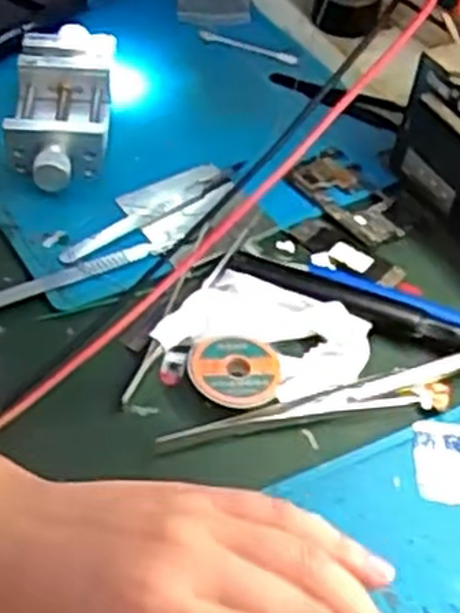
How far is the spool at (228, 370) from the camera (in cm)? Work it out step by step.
Edge pixels: (187, 374), (281, 374)
True size: about 4.4 cm
Size in the image = 281 - 187 = 94 px
Focal length: about 890 px
Depth = focal length * true size / size in the image = 890 * 4.4 / 94 = 41.7 cm
